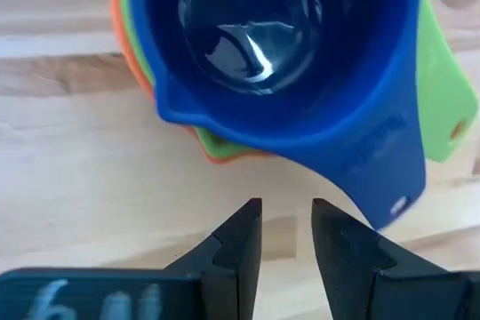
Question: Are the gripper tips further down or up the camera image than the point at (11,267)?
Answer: up

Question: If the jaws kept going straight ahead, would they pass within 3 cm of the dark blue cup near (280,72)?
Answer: no

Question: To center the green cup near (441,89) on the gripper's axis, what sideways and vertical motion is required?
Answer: 5.2 cm to the right and 4.5 cm up

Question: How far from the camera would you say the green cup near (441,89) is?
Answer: approx. 10.0 cm

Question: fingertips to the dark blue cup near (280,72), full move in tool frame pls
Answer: 0.3 cm to the left, 4.9 cm up and 3.7 cm forward

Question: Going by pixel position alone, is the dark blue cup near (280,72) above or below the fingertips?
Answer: above

